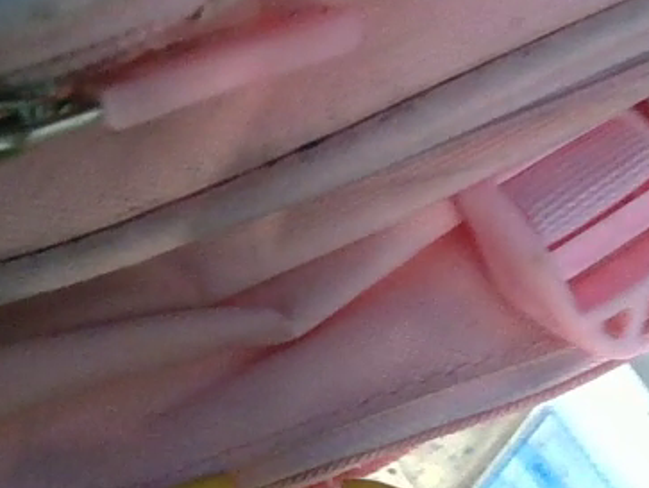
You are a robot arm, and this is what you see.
[request] The spot at <179, 170>: more than 4 cm from the lens or not? Answer yes or no.
[reply] yes
[request] The spot at <353, 304>: how much farther than the spot at <247, 31>?
[reply] 3.2 cm
[request] Estimate how far from the lens the spot at <61, 269> is.
[reply] 7.4 cm
[request] If you stretched a string from the pink buckle at <615, 236> straight to the spot at <170, 272>, how long would it be?
[reply] 6.0 cm
[request] What depth would a depth sensor at the camera report for the pink buckle at <615, 236>?
[reply] 9.7 cm
